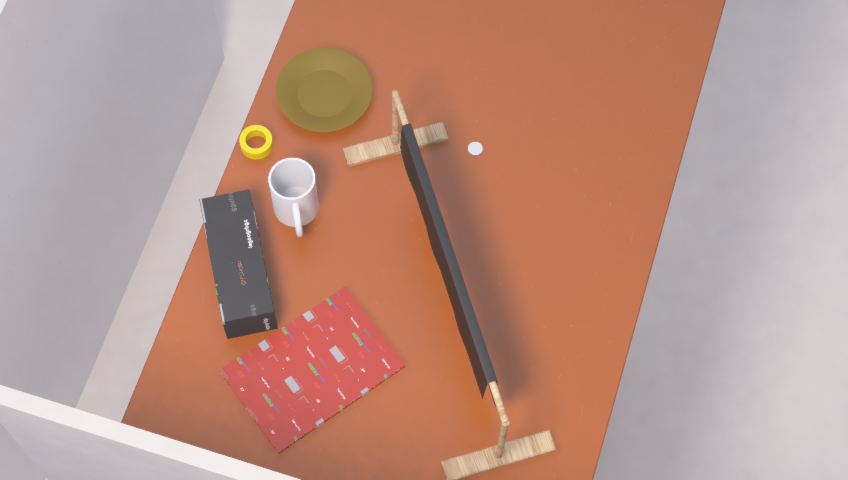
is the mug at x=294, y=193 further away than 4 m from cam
No.
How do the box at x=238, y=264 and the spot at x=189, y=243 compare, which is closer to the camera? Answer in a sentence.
That would be the box at x=238, y=264.
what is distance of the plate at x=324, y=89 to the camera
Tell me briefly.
Approximately 2.38 m.
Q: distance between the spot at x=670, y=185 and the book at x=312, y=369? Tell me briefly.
Best guess: 0.62 m.
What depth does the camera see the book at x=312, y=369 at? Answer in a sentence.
I'd estimate 2.19 m.
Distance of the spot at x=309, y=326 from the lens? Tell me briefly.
Roughly 2.22 m from the viewpoint.
